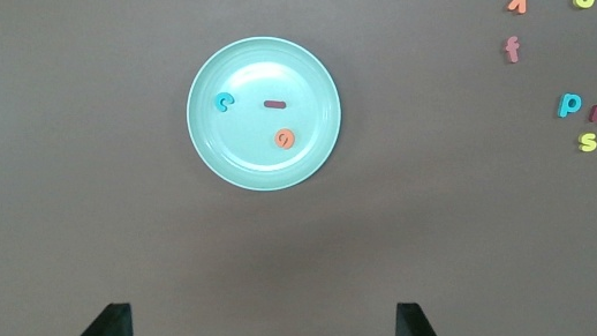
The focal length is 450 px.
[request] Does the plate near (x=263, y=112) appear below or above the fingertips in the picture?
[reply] above
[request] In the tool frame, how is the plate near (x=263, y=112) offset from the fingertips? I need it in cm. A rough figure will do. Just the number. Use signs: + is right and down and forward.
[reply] -3, -7, 43
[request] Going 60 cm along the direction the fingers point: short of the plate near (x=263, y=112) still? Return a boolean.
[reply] false
